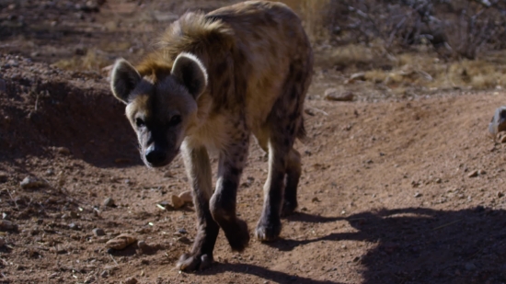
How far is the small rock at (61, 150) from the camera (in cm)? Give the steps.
Opposite edges: (52, 148), (70, 151)
Actual size ≈ 16.7 cm
Size in pixels = sqrt((70 - 52)^2 + (151 - 148)^2) = 18 px
Focal length ≈ 630 px
Distance from the camera = focal length * actual size / size in pixels = 630 * 16.7 / 18 = 584.5 cm
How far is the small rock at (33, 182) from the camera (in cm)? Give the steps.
Opposite edges: (19, 182), (47, 183)
Actual size ≈ 21.7 cm
Size in pixels = sqrt((47 - 19)^2 + (183 - 182)^2) = 28 px
Distance from the camera = focal length * actual size / size in pixels = 630 * 21.7 / 28 = 488.2 cm
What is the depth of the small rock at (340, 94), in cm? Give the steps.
Opposite edges: (324, 93), (353, 95)
Actual size ≈ 36.2 cm
Size in pixels = sqrt((353 - 324)^2 + (95 - 93)^2) = 29 px
Distance from the camera = focal length * actual size / size in pixels = 630 * 36.2 / 29 = 786.4 cm
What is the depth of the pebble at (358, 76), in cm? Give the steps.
Opposite edges: (349, 78), (365, 77)
Actual size ≈ 21.8 cm
Size in pixels = sqrt((365 - 349)^2 + (78 - 77)^2) = 16 px
Distance from the camera = focal length * actual size / size in pixels = 630 * 21.8 / 16 = 858.4 cm
